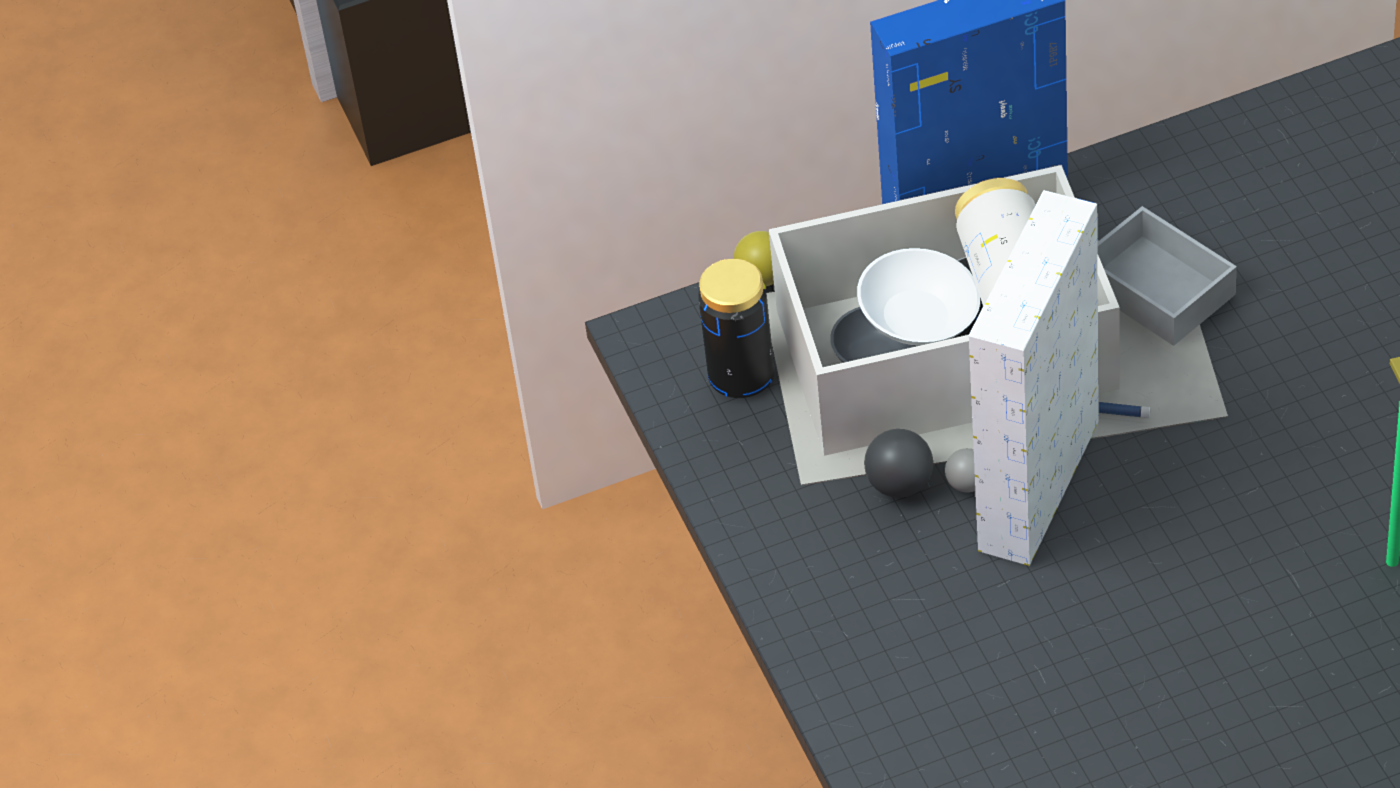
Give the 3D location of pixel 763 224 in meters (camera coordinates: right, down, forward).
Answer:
(0.072, -0.193, 4.348)

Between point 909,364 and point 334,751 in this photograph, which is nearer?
point 909,364

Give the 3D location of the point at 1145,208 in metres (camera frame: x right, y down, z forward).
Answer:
(0.451, -0.188, 3.861)

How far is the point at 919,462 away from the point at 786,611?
7.61 inches

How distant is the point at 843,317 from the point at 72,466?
1252 millimetres

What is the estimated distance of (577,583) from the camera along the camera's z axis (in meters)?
4.471

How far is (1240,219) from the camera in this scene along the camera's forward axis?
3899mm

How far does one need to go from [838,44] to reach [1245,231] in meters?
0.550

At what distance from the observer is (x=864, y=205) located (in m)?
4.390

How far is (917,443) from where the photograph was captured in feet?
11.992

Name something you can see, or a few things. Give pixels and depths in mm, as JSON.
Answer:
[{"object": "ball", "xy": [961, 470], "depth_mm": 3661}, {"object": "jar", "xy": [736, 328], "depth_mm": 3710}]

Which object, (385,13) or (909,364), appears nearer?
(909,364)

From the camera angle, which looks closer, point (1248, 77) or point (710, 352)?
point (710, 352)

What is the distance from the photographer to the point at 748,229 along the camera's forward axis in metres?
4.344

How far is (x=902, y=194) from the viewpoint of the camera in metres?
3.821

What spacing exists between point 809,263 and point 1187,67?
2.663ft

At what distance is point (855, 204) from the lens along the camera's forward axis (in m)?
4.383

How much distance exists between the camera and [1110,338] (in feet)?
12.139
